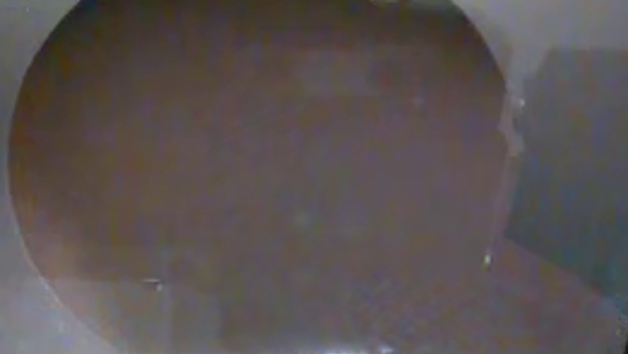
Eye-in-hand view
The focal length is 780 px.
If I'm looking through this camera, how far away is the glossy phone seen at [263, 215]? Approximately 7.2 centimeters.
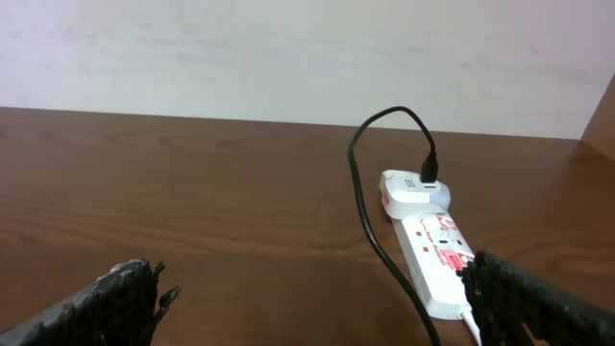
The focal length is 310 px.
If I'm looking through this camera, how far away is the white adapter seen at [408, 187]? Approximately 34.6 centimeters.
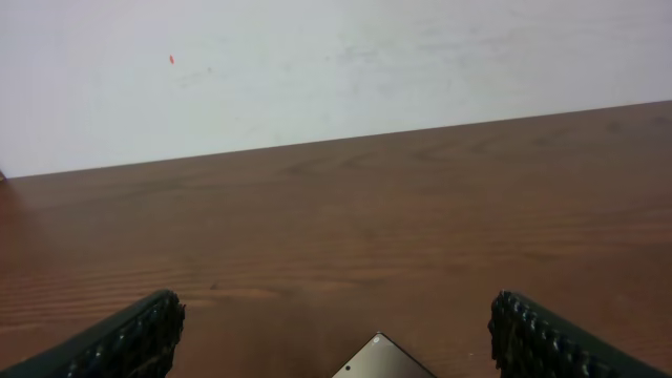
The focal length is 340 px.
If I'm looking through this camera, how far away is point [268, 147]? Approximately 61.4 centimeters.
